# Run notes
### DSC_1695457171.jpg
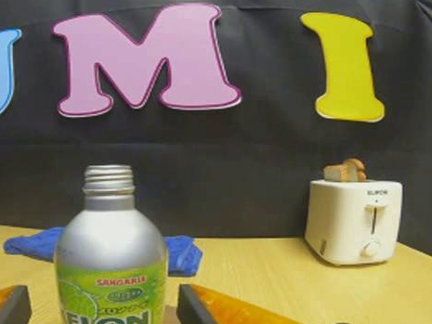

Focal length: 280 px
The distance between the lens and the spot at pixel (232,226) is 0.629 m.
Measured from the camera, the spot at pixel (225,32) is 0.577 m away.
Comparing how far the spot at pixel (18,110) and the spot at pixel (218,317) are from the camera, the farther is the spot at pixel (18,110).
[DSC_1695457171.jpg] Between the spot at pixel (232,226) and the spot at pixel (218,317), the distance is 0.528 m.
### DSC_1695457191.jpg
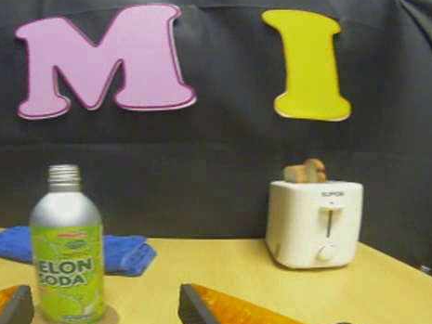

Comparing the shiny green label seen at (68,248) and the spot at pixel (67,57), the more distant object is the spot at pixel (67,57).
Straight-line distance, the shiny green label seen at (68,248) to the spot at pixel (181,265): 0.274 m.
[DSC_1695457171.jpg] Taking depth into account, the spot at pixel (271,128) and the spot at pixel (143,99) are 0.284 m apart.
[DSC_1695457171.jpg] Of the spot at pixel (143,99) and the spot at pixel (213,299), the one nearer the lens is the spot at pixel (213,299).
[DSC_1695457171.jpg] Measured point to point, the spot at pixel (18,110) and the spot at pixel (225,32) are 0.547 m apart.
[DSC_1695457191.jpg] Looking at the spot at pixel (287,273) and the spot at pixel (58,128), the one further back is the spot at pixel (58,128).
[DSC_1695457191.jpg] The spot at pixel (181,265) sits 0.447 m from the camera.
